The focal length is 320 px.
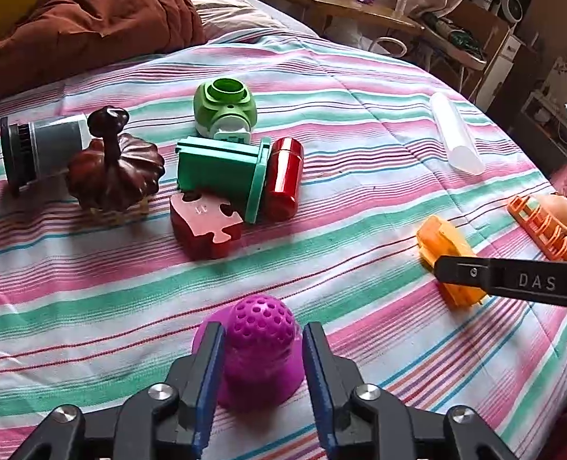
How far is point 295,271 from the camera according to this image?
190 mm

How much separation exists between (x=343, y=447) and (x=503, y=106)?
2640mm

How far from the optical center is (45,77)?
0.828 feet

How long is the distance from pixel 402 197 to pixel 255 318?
0.632 feet

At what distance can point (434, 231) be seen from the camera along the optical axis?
21.2 centimetres

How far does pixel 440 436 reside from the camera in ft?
0.207

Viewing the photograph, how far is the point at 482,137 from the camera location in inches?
16.66

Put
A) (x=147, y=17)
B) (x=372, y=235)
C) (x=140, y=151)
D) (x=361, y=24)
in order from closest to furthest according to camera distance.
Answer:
(x=140, y=151), (x=372, y=235), (x=147, y=17), (x=361, y=24)

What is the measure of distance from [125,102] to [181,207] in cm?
16.0

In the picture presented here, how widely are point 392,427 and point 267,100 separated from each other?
31.0 centimetres

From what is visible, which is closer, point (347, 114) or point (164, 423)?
point (164, 423)

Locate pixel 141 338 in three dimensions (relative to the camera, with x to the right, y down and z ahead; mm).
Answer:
(-69, 53, 141)

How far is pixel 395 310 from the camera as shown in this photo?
0.186m

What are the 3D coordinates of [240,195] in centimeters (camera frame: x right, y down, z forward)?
(-2.6, -2.2, 19.7)

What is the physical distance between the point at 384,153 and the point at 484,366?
21.1 centimetres

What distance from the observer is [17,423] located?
9.0 centimetres

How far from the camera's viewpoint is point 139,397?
0.069 m

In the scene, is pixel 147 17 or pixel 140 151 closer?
pixel 140 151

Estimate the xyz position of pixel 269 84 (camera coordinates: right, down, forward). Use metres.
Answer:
(-0.013, -0.163, 0.335)

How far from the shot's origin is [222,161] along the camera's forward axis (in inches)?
7.53

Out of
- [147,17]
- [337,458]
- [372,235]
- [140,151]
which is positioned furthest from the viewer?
[147,17]

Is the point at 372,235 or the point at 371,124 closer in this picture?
the point at 372,235

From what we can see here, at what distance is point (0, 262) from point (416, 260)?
277 mm
